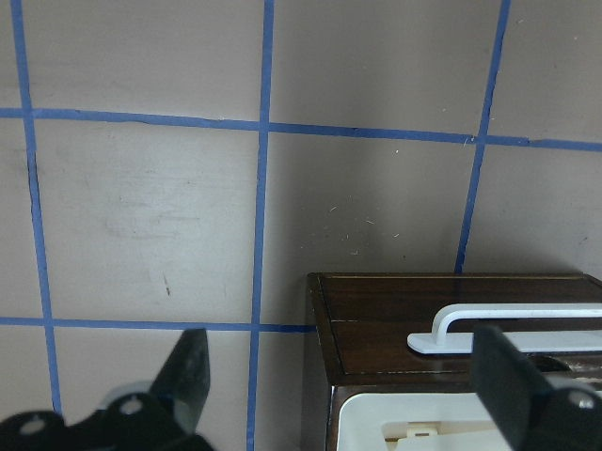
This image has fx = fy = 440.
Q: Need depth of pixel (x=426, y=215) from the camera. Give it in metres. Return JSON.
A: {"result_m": 0.493}
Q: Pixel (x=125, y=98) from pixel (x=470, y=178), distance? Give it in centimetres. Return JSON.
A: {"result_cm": 37.1}
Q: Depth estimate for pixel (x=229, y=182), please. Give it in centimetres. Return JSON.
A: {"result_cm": 46.7}
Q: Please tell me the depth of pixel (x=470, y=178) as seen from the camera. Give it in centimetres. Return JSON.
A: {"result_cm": 48.5}
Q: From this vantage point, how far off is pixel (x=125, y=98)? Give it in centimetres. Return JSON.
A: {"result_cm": 43.7}
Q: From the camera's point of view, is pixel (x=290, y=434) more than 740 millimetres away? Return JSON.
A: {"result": false}
